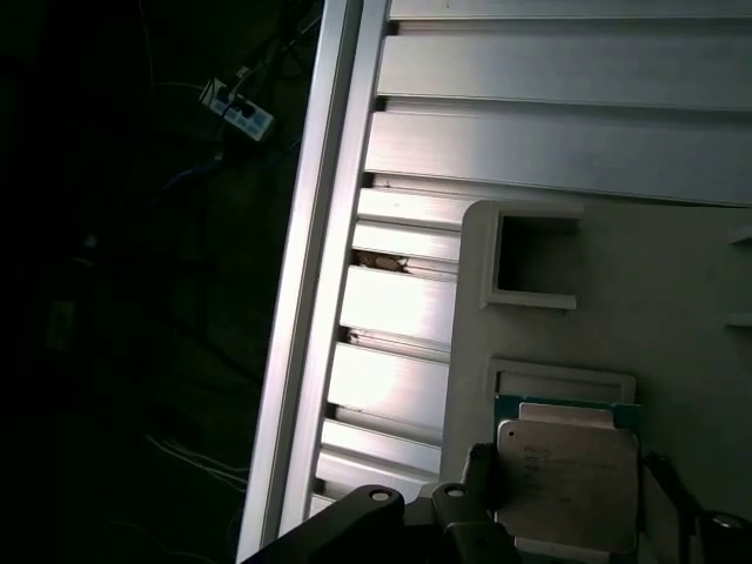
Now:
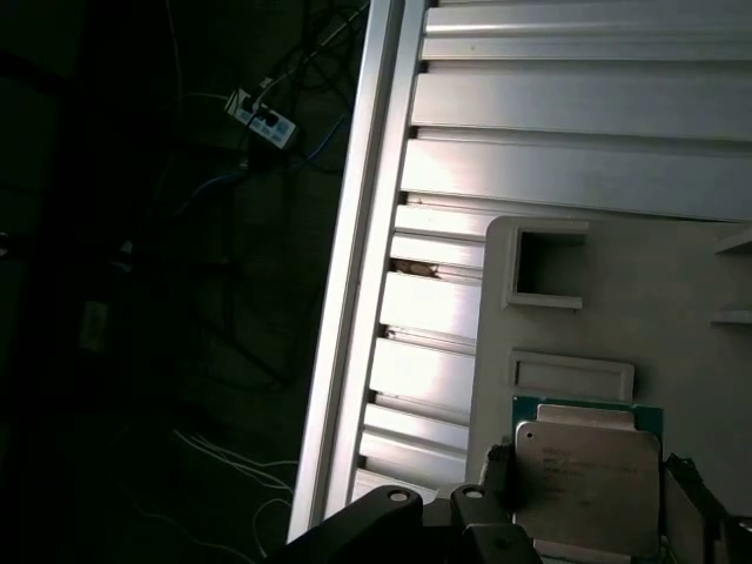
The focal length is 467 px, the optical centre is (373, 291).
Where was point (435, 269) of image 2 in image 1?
[404, 263]
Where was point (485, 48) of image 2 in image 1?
[464, 7]
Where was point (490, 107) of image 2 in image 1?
[469, 74]
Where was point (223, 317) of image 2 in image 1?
[197, 317]
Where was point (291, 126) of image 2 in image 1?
[269, 117]
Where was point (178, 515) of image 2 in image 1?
[148, 523]
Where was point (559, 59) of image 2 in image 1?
[549, 18]
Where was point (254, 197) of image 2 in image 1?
[229, 192]
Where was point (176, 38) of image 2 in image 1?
[150, 24]
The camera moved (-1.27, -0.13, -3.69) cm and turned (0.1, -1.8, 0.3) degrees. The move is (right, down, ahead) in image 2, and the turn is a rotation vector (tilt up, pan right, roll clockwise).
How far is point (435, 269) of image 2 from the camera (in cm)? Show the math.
Same point in image 1: (404, 263)
Lens distortion: small
Corrected for the turn = (404, 263) rotated by (-0.1, 1.8, -0.3) degrees = (419, 264)
Disparity in x = 419 − 435 = -16 px
Pixels from centre = 419 − 373 = 46 px
Depth = (focal length × move right − pixels from centre × move ahead) / disparity = (467 × (-1.27) − 46 × (-3.69)) / (-16) = (-593.09 − (-169.74)) / (-16) = -423.35 / (-16) = 26.5 cm
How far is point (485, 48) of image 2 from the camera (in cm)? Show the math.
Same point in image 1: (464, 7)
Lens distortion: small
Corrected for the turn = (464, 7) rotated by (-0.1, 1.8, -0.3) degrees = (478, 6)
Disparity in y = 6 − 48 = -42 px
Pixels from centre = 6 − 291 = -285 px
Depth = (focal length × move down − pixels from centre × move ahead) / disparity = (467 × (-0.13) − (-285) × (-3.69)) / (-42) = (-60.71 − 1051.65) / (-42) = -1112.36 / (-42) = 26.5 cm
